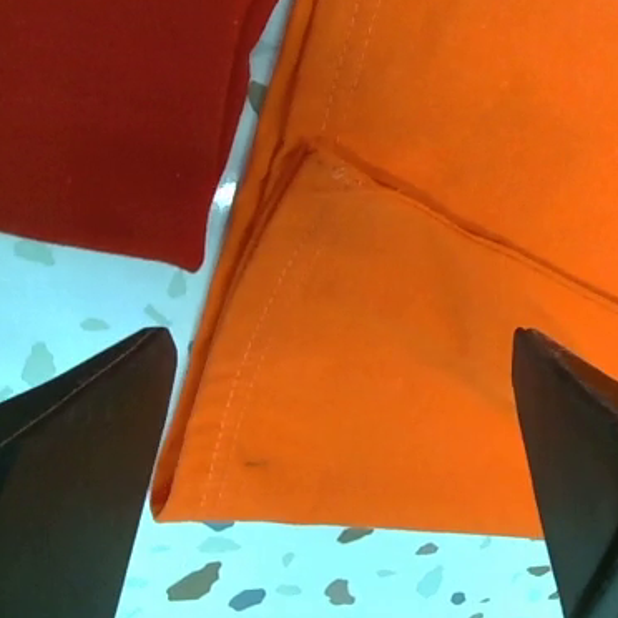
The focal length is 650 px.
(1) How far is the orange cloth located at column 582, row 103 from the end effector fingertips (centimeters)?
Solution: ~12.0 cm
